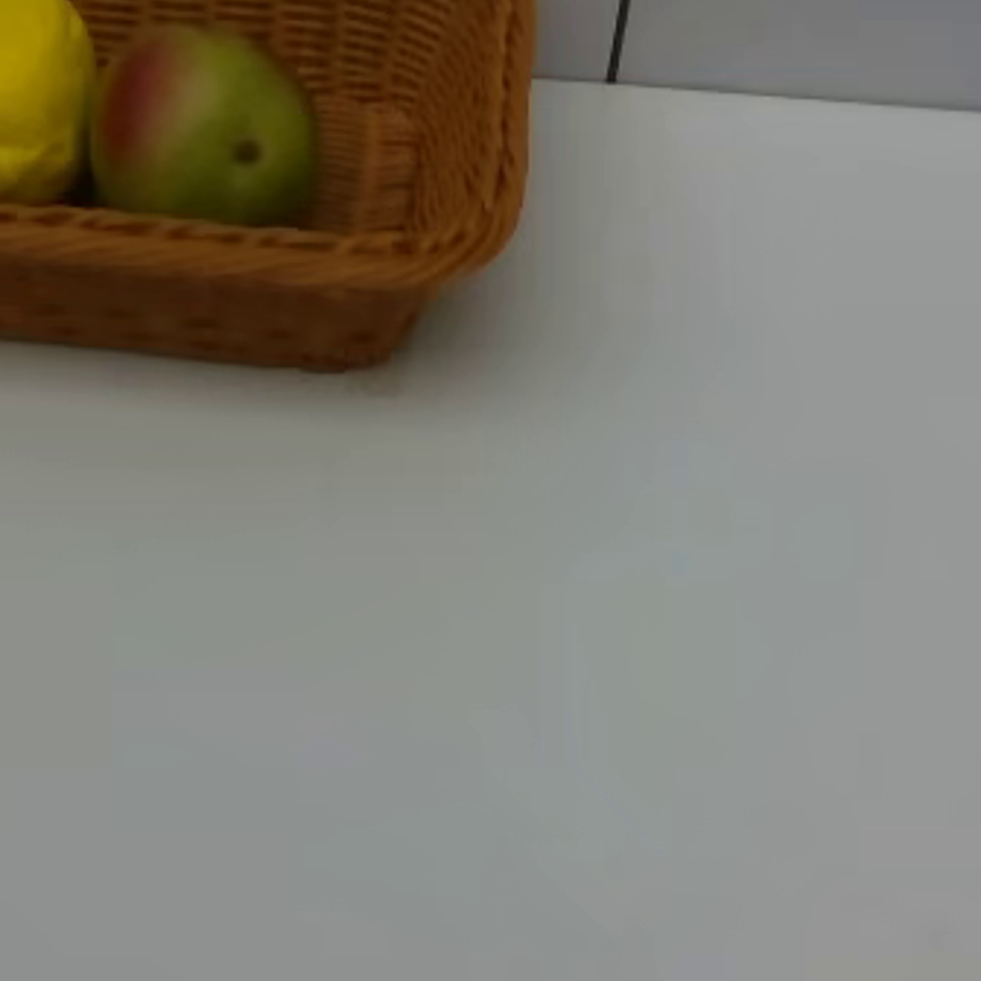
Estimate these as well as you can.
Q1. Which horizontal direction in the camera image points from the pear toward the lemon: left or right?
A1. left

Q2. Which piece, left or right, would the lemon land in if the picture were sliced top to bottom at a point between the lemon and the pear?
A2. left

